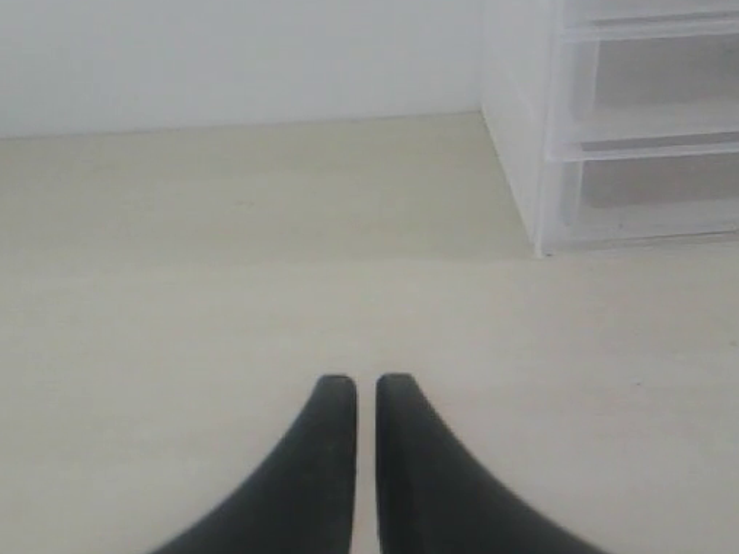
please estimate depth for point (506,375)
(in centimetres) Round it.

38

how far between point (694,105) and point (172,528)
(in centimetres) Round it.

36

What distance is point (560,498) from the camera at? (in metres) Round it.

0.32

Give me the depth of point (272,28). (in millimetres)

624

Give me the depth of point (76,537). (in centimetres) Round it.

32

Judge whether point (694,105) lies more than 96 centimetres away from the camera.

no

